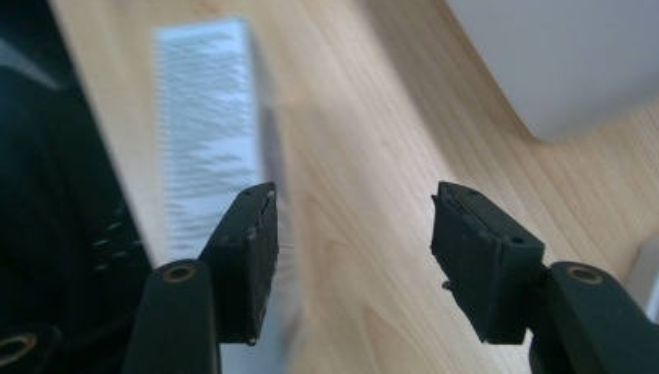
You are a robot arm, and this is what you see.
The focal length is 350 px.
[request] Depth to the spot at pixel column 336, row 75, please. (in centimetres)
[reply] 22.6 centimeters.
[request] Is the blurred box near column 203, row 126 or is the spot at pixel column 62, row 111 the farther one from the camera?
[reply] That would be the spot at pixel column 62, row 111.
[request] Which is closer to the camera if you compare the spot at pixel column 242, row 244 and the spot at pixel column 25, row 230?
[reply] That's the spot at pixel column 242, row 244.
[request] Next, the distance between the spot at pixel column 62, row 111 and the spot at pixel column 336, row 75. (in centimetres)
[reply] I'd say 21.7 centimeters.
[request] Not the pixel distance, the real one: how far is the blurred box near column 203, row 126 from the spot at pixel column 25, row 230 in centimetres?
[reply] Somewhere around 20.0 centimeters.
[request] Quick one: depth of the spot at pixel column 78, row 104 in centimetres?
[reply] Maybe 27.3 centimeters.
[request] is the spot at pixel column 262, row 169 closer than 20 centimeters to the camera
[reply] yes
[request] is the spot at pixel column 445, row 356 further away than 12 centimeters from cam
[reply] yes
